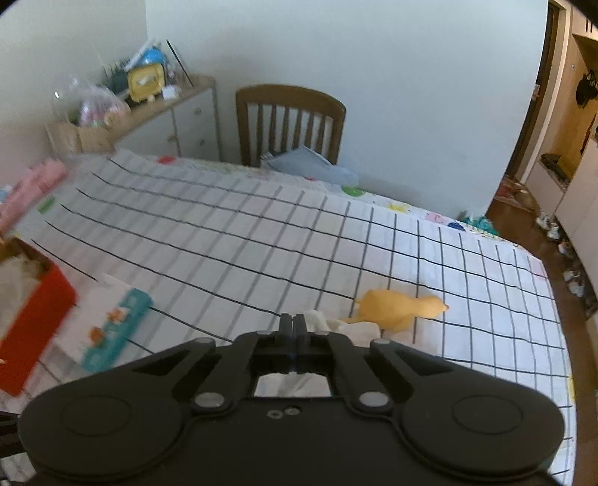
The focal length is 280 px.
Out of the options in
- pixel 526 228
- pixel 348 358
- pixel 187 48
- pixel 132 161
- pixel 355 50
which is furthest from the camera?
pixel 526 228

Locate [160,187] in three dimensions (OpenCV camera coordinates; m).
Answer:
(-0.240, -0.122, 0.446)

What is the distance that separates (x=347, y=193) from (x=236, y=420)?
1.416ft

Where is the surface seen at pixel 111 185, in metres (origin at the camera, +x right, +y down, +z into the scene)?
(-0.360, -0.136, 0.449)

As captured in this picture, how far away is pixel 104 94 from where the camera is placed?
1.877 ft

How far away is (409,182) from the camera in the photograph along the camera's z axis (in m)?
1.09

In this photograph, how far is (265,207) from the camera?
0.41 metres

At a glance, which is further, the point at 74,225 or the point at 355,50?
the point at 355,50

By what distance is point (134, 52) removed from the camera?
79.7cm

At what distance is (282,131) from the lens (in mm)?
1009

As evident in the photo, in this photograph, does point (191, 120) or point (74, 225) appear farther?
point (191, 120)

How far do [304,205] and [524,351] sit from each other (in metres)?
0.38

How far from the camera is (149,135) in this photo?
707 mm

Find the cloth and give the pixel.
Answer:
[358,329]

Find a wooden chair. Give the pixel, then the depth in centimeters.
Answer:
[289,123], 99.9 centimeters

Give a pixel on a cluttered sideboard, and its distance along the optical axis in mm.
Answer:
(149,112), 707 mm

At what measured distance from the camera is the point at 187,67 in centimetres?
93.0

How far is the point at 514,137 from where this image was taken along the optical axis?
782 millimetres

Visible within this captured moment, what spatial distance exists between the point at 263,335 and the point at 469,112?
1.13m

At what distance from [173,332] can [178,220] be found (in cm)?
18.7

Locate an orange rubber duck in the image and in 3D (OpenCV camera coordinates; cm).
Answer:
(395, 308), at (10.1, 5.4, 26.2)
